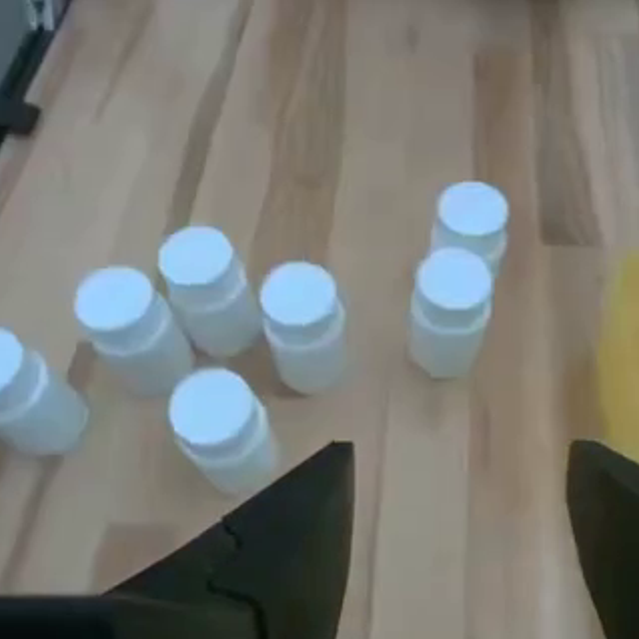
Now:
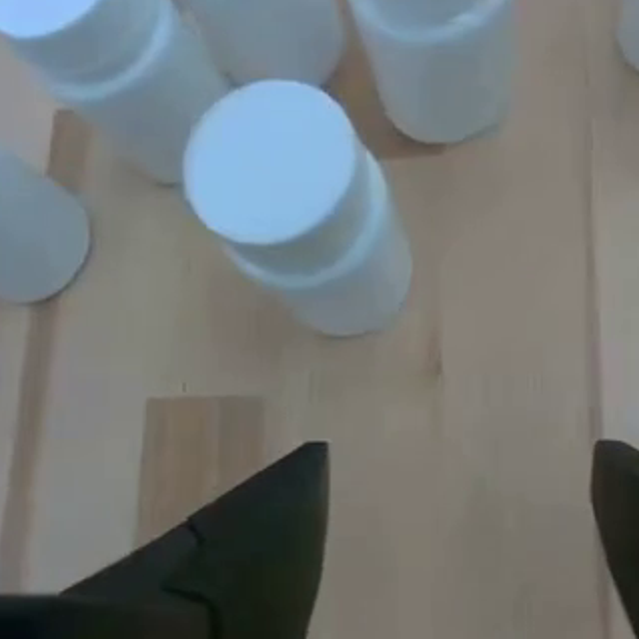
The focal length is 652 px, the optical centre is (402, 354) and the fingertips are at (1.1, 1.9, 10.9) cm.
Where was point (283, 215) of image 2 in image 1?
[214, 431]
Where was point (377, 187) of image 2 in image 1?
[262, 418]
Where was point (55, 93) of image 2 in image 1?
[98, 351]
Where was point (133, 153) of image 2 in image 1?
[127, 380]
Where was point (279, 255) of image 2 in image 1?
[209, 450]
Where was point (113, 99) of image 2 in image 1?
[129, 357]
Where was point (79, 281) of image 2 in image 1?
[76, 447]
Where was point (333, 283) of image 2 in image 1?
[232, 466]
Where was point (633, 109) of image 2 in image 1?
[414, 388]
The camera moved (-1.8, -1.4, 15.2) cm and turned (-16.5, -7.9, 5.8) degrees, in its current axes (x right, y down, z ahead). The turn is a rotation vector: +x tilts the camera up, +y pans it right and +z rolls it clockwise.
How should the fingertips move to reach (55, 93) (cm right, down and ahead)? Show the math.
In image 1: (98, 351)
Lens distortion: small
With the camera's turn undone = (98, 351) rotated by (16.5, 7.9, -5.8) degrees = (185, 190)
Shift in x = 185 - 55 = 130 px
Pixels from centre = 185 - 402 = -217 px
Depth = (focal length · move right - pixels from centre · move ahead) / shift = (652 · (-1.8) - (-217) · 15.2) / 130 = (-1173.6 - (-3298.4)) / 130 = 2124.8 / 130 = 16.3 cm
Right of the camera ≈ -8.7 cm
Down from the camera ≈ -6.7 cm
From the fingertips = (right, down, depth) - fingertips = (-8.7, -6.7, 16.3) - (1.1, 1.9, 10.9) = (-9.8, -8.6, 5.4) cm
If I closed now, would that point be between the fingertips? no
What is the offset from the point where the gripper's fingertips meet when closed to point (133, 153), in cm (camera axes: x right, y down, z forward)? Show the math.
In image 1: (127, 380)
Lens distortion: small
With the camera's turn undone = (127, 380) rotated by (16.5, 7.9, -5.8) degrees = (217, 215)
Shift in x = 217 - 133 = 84 px
Pixels from centre = 217 - 402 = -185 px
Depth = (focal length · move right - pixels from centre · move ahead) / shift = (652 · (-1.8) - (-185) · 15.2) / 84 = (-1173.6 - (-2812)) / 84 = 1638.4 / 84 = 19.5 cm
Right of the camera = (x - centre x) · depth / focal length = (133 - 402) · 19.5 / 652 = -8.0 cm
Down from the camera = (y - centre y) · depth / focal length = (153 - 354) · 19.5 / 652 = -6.0 cm
From the fingertips = (right, down, depth) - fingertips = (-8.0, -6.0, 19.5) - (1.1, 1.9, 10.9) = (-9.1, -7.9, 8.6) cm
If I closed now, would that point be between the fingertips? no
